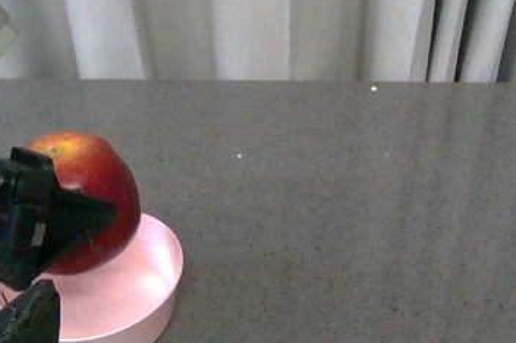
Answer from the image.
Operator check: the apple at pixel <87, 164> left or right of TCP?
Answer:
left
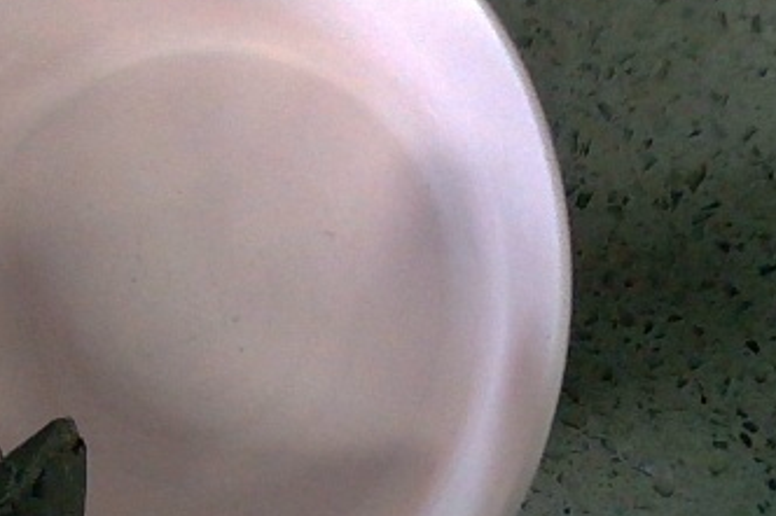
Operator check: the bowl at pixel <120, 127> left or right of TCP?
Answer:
left
